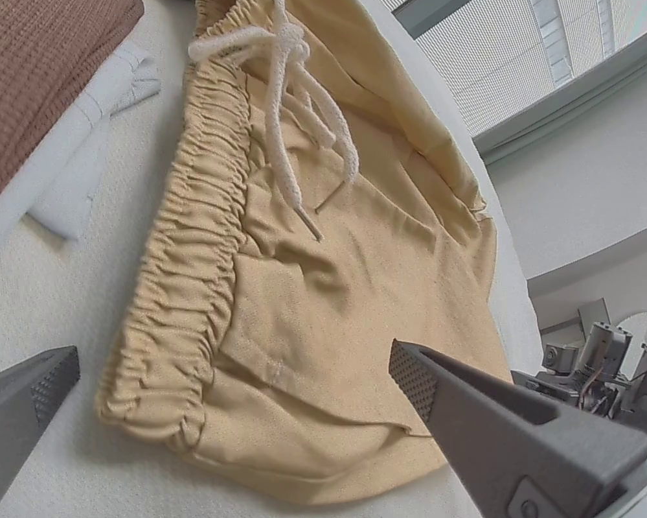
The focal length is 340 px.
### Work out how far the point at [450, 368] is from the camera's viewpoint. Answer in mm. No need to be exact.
86mm.

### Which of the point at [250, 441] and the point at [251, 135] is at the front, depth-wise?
The point at [250, 441].

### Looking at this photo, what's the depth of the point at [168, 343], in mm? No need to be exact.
82mm.

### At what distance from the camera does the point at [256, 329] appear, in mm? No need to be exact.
105mm.

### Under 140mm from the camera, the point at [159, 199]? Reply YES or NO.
YES.

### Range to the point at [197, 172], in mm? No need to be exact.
101mm.

